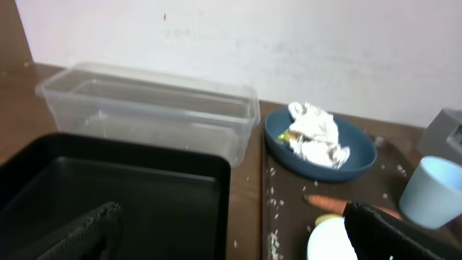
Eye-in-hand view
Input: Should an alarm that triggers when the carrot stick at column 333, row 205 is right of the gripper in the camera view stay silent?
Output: no
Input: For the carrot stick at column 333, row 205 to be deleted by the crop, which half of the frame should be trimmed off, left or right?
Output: right
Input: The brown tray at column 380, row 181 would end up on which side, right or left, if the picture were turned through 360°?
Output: right
